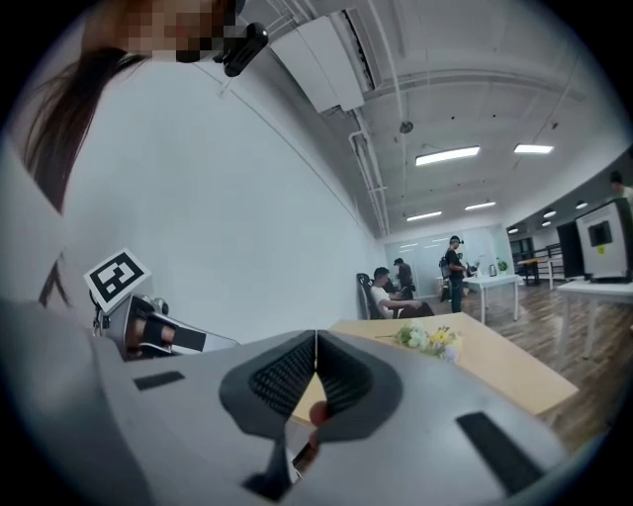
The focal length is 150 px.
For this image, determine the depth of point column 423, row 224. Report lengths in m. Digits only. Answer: 4.51
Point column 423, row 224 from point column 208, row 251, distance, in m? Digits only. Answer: 5.87
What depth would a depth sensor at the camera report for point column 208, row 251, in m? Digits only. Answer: 0.46
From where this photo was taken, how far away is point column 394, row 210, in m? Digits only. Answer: 4.89
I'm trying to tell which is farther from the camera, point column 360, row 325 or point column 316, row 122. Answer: point column 316, row 122
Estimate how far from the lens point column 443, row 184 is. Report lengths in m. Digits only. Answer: 3.33
